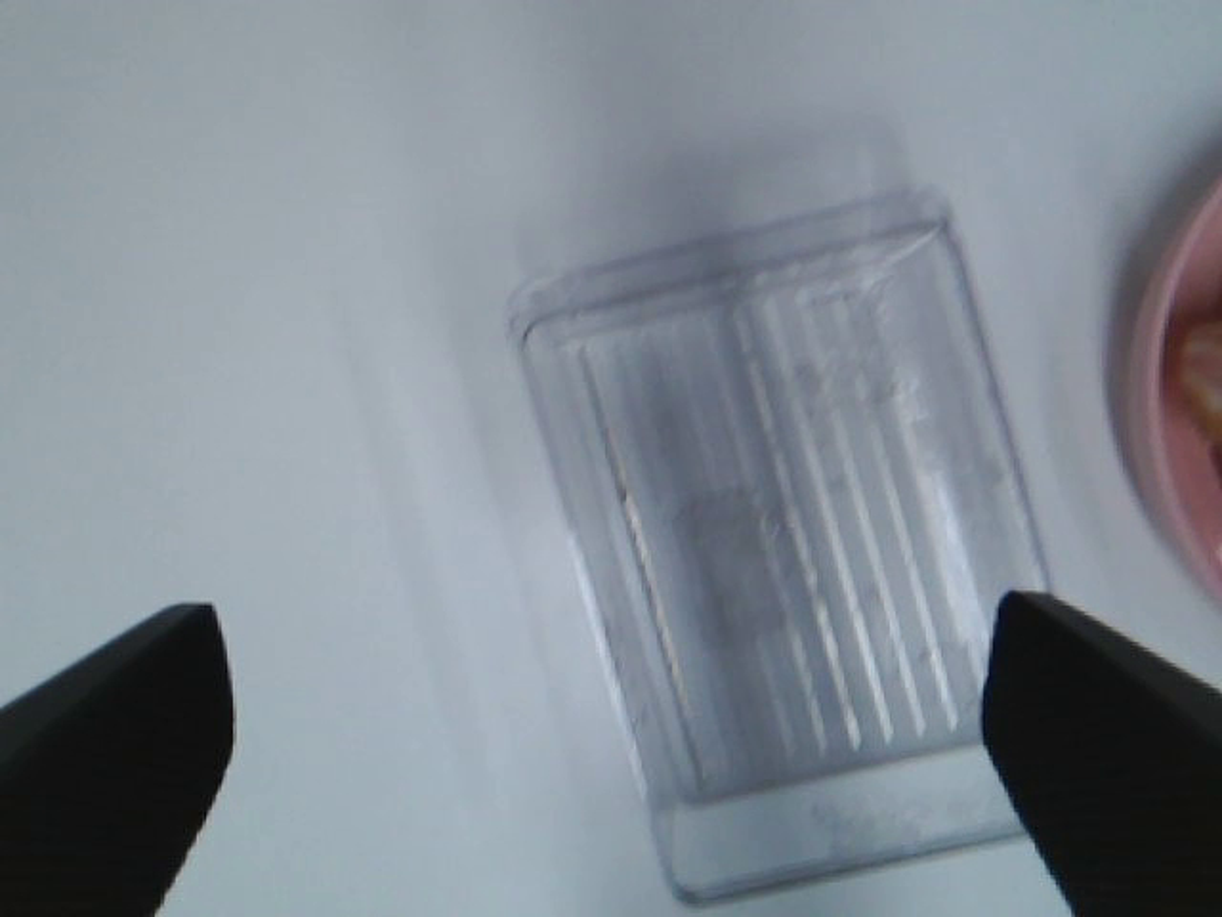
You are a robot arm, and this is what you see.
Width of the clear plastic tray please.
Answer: 15.1 centimeters
